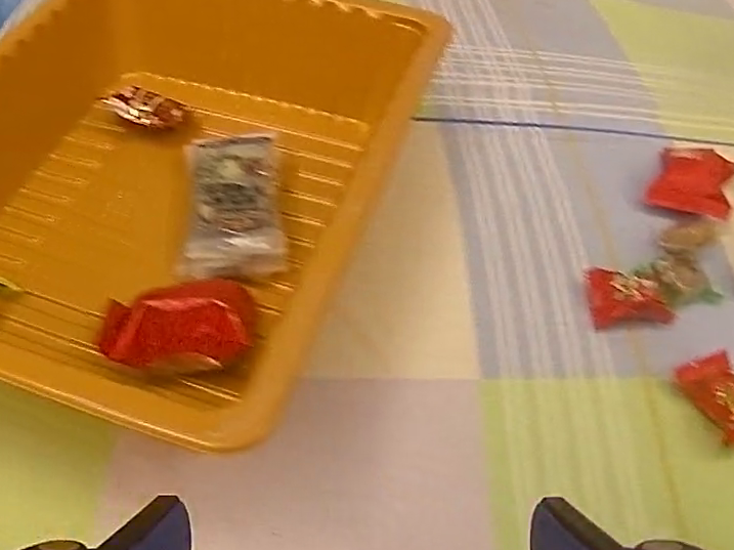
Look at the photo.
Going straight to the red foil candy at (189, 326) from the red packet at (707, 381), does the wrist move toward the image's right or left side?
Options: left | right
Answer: left
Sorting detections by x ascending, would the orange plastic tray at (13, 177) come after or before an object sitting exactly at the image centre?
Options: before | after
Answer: before
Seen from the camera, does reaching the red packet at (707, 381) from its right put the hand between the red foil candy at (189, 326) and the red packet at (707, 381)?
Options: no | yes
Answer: no
